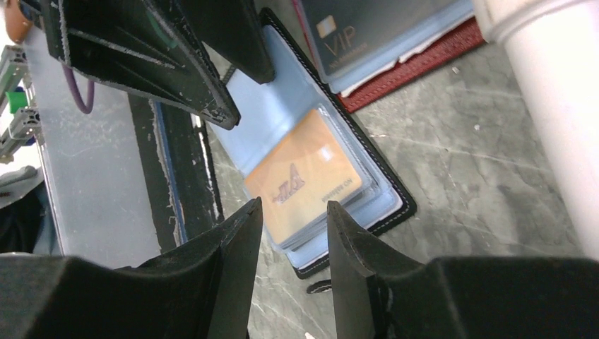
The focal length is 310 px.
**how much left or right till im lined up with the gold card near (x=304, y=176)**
0.5 cm right

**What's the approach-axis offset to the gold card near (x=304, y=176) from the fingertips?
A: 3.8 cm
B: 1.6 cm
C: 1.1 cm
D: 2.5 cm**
A

